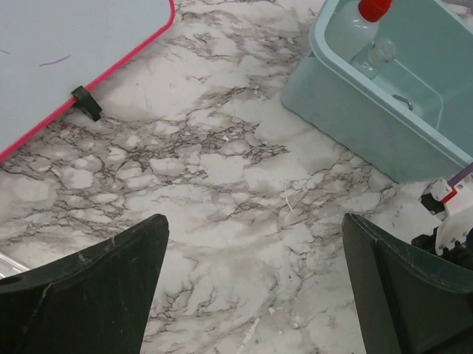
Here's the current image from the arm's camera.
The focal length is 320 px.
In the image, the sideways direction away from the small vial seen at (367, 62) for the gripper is left.
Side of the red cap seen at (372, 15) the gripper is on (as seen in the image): left
